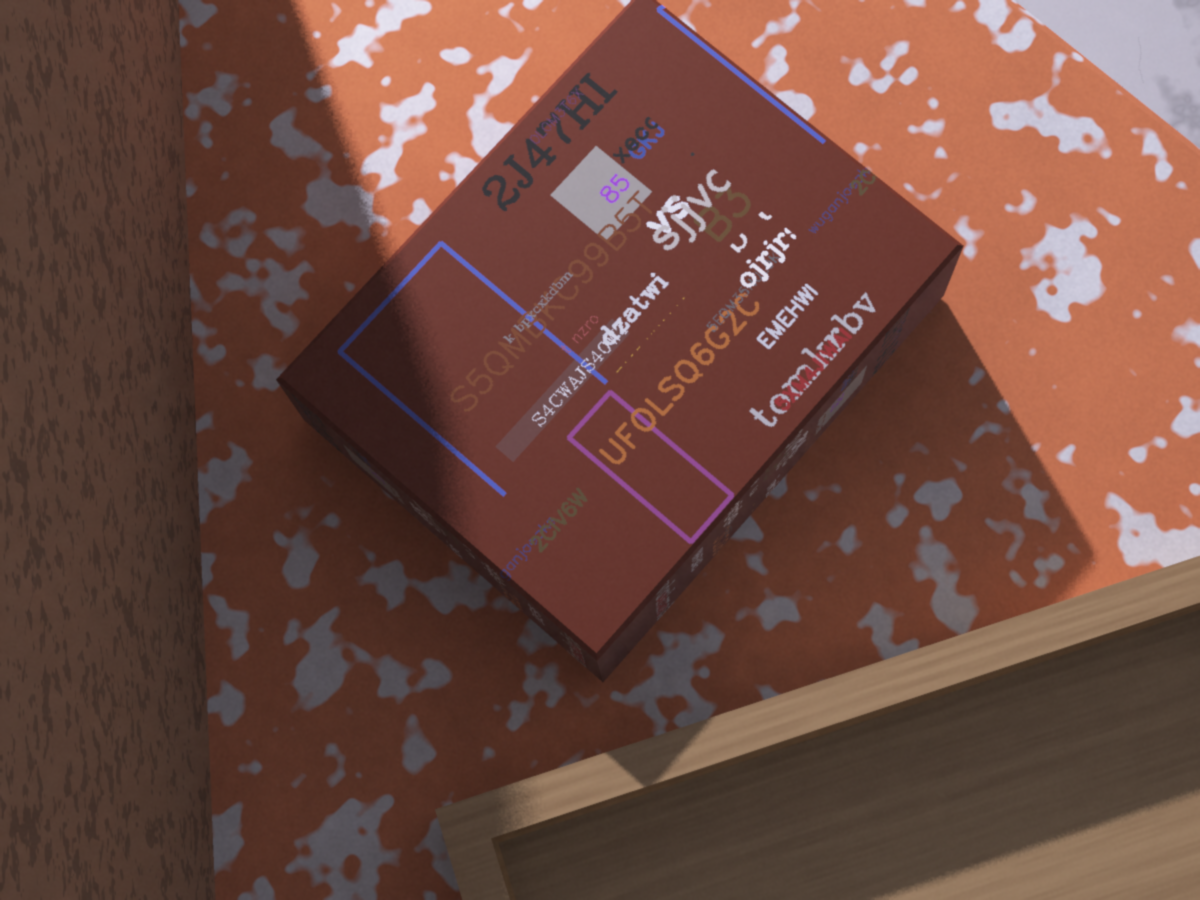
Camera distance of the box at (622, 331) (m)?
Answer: 0.342 m
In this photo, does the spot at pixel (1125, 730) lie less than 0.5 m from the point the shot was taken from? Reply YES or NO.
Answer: YES
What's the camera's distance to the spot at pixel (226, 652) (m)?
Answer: 0.361 m
